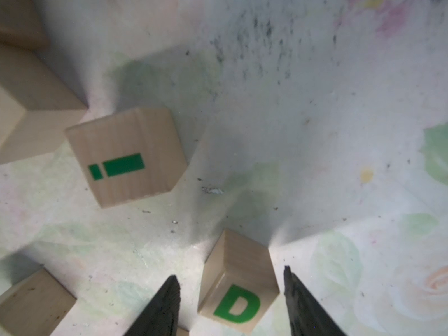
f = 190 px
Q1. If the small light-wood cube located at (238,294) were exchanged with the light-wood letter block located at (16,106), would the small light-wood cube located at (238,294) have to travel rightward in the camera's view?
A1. no

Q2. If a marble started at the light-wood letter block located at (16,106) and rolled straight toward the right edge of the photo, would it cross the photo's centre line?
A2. yes

